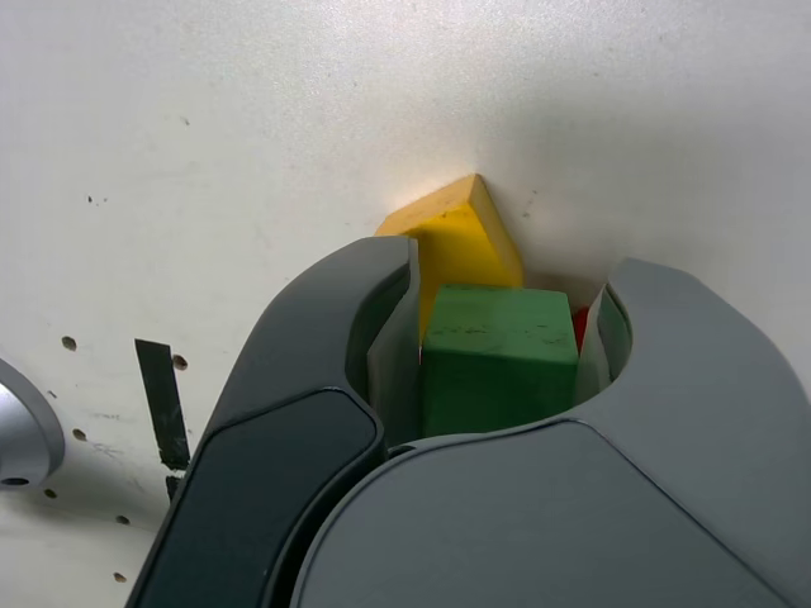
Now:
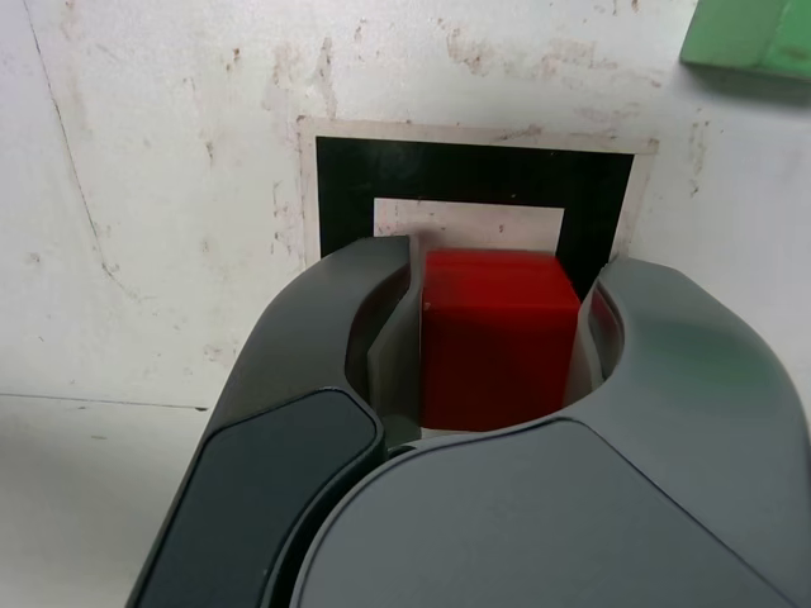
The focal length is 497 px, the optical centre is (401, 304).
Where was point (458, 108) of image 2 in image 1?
hidden
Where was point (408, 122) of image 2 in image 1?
hidden
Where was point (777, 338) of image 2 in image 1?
out of view
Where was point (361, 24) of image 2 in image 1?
hidden
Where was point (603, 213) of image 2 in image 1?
hidden
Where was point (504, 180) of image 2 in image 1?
hidden
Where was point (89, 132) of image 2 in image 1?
hidden
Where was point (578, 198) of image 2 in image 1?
hidden
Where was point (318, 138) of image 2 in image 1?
hidden
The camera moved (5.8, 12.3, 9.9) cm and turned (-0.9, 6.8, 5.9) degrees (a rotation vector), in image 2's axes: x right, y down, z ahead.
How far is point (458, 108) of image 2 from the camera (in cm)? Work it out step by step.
In image 1: hidden, so can't triangulate
Depth by eye ≈ 14.3 cm
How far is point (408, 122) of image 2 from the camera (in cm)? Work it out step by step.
In image 1: hidden, so can't triangulate
Depth by eye ≈ 14.6 cm
